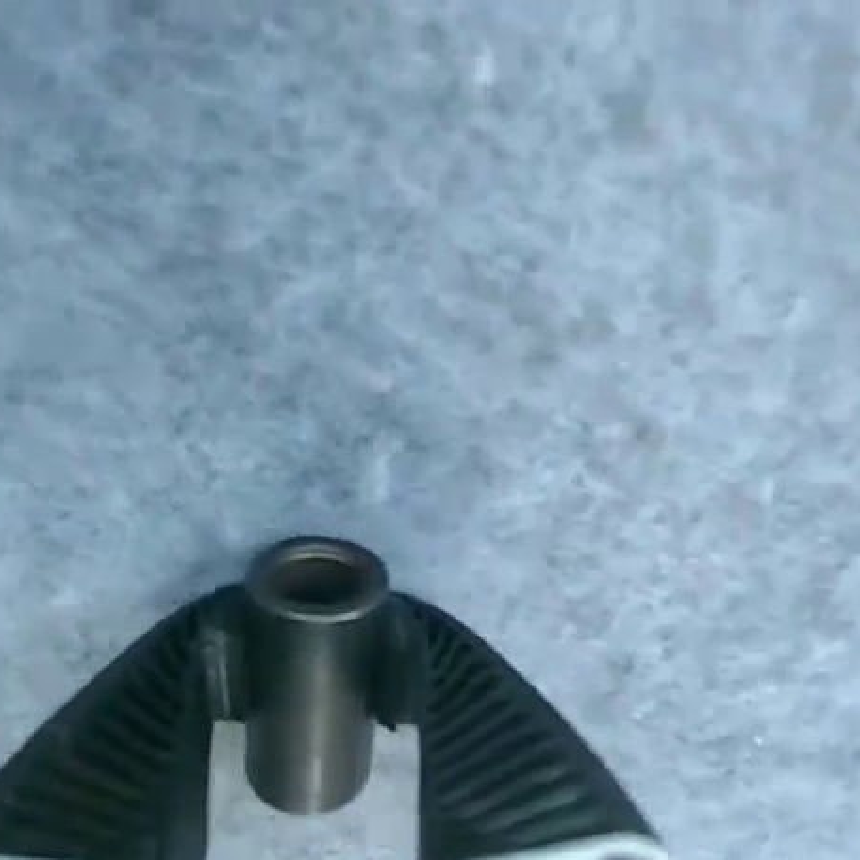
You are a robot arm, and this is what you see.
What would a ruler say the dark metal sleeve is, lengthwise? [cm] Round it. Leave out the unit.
4
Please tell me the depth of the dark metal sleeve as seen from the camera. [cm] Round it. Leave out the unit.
11
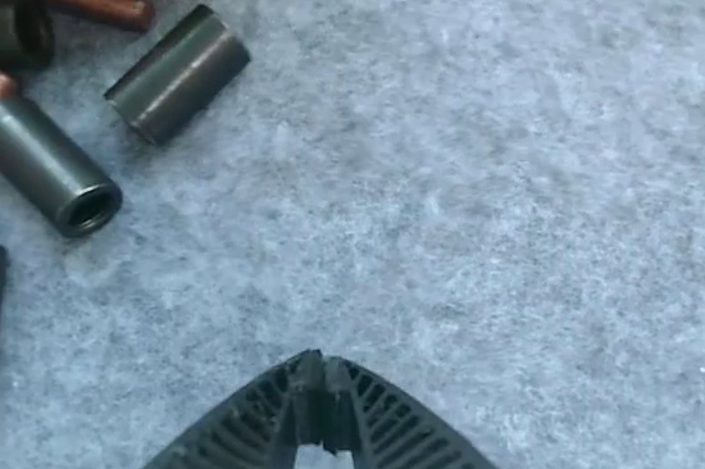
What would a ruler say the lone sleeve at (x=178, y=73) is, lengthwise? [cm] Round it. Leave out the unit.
3
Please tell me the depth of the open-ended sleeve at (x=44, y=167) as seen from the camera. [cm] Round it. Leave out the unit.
14
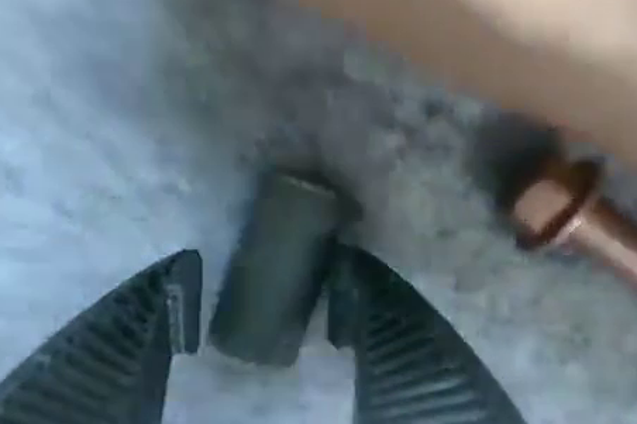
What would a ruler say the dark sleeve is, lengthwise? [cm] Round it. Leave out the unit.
4
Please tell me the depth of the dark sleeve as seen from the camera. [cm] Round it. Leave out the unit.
13
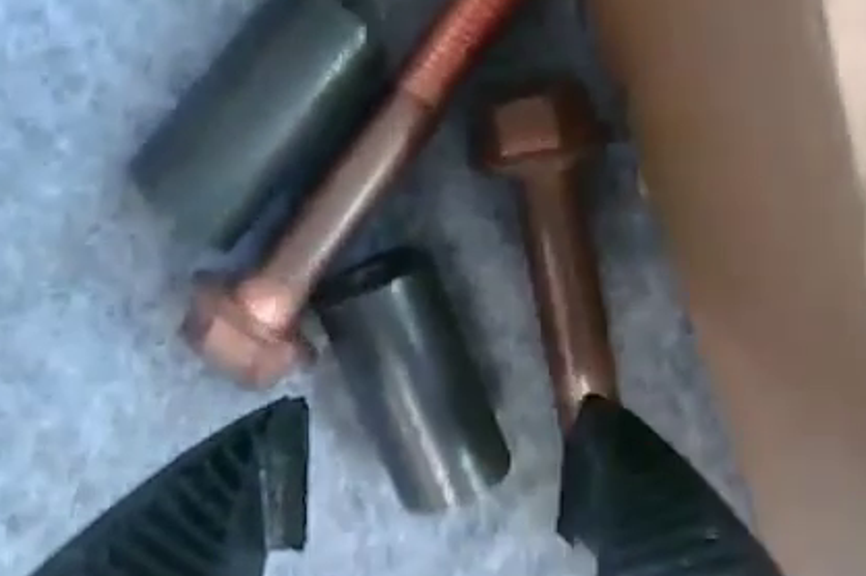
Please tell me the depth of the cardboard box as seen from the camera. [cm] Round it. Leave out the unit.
10
